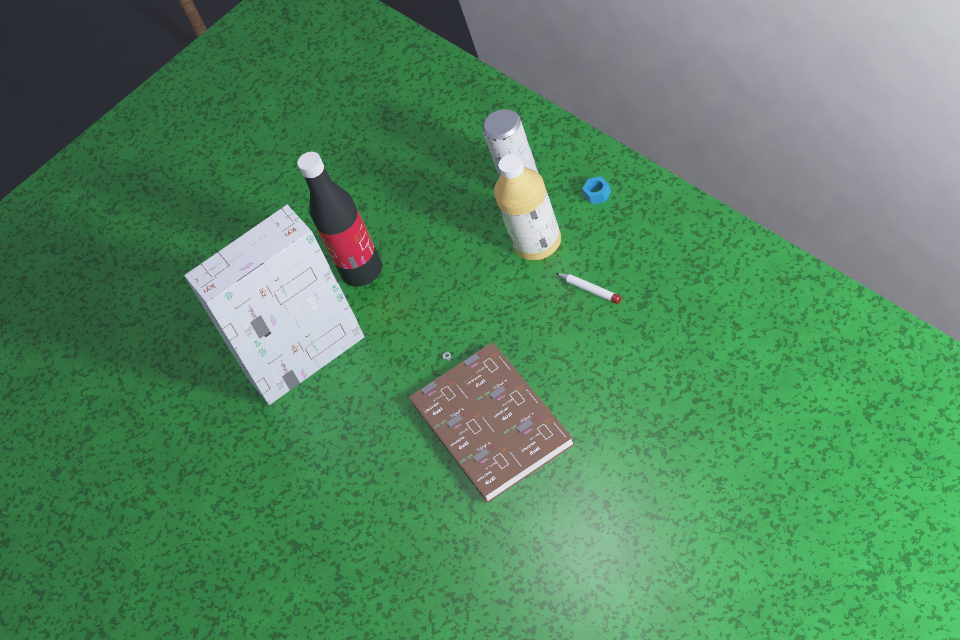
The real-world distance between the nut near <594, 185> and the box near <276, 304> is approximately 1.6 feet.
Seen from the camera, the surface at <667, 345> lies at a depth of 7.4 feet.
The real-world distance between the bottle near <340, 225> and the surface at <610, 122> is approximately 3.0 feet.
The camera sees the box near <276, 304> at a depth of 7.4 feet.
